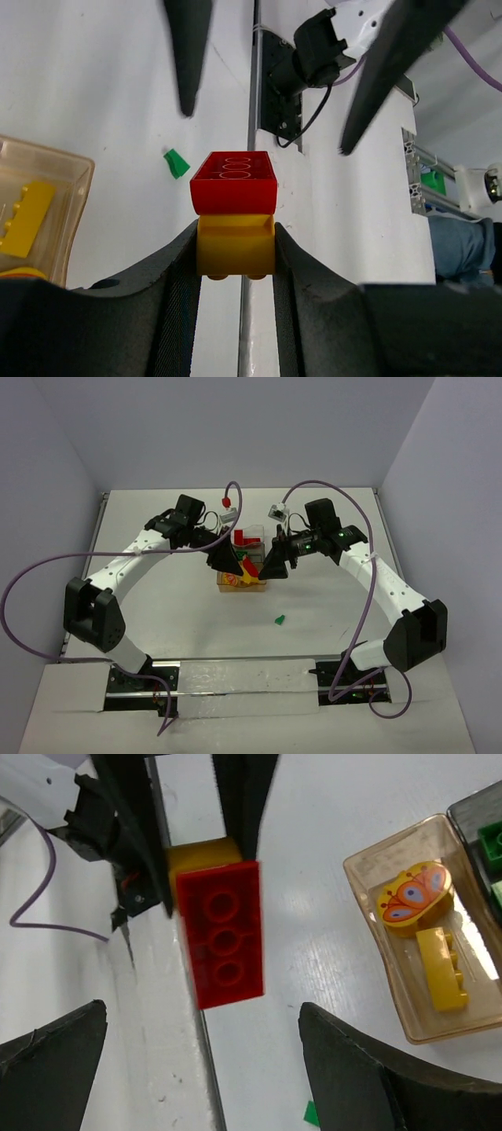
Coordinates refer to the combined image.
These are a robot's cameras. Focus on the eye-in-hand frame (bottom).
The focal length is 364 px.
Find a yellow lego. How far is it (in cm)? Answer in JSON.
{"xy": [445, 968], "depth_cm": 27.7}
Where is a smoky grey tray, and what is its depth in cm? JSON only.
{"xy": [476, 817], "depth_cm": 28.1}
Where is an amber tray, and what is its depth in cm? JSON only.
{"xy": [402, 964], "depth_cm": 32.5}
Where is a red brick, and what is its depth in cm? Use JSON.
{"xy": [221, 933], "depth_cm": 14.4}
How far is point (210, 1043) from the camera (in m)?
0.430
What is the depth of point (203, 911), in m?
0.136
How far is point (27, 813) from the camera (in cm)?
41.9
